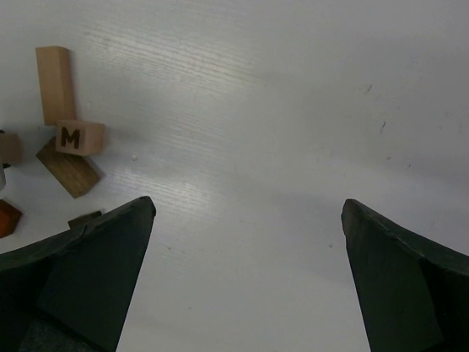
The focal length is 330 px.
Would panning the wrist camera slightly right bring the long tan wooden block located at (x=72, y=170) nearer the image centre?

no

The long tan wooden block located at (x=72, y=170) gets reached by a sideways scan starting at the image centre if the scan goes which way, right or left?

left

